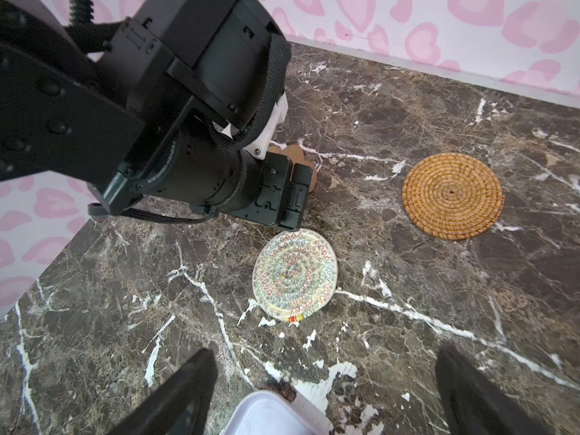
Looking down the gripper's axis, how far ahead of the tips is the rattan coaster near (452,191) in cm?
20.9 cm
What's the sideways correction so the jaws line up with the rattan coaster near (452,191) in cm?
15.3 cm right
